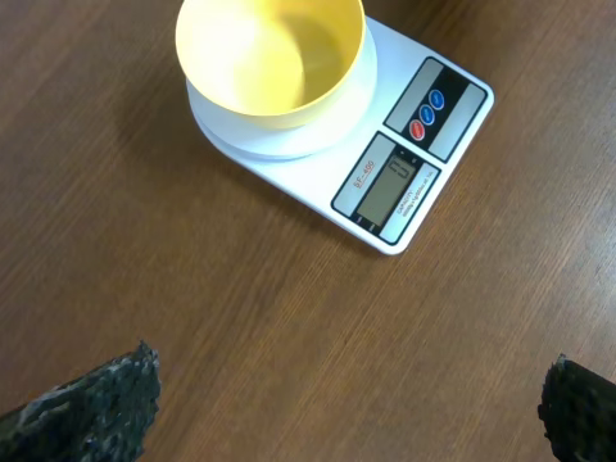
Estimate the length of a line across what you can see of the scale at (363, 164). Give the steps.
Real size ~ 15.1 cm
Edges: (282, 189), (383, 25)
Size in the image = sqrt((383 - 282)**2 + (189 - 25)**2) = 193 px
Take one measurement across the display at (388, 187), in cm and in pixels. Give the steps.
Real size ~ 5.1 cm
Edges: (368, 220), (405, 161)
Size in the image = sqrt((405 - 368)**2 + (220 - 161)**2) = 70 px
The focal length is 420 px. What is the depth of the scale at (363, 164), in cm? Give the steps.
Depth = focal length * real size / size in the image = 420 * 15.1 / 193 = 32.9 cm
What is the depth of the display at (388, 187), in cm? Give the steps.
Depth = focal length * real size / size in the image = 420 * 5.1 / 70 = 30.6 cm
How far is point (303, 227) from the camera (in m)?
0.32
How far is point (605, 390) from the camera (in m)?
0.08
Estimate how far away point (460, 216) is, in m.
0.31
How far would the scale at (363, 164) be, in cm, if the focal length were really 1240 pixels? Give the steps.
Depth = focal length * real size / size in the image = 1240 * 15.1 / 193 = 97.0 cm
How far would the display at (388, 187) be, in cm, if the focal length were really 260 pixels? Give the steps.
Depth = focal length * real size / size in the image = 260 * 5.1 / 70 = 18.9 cm
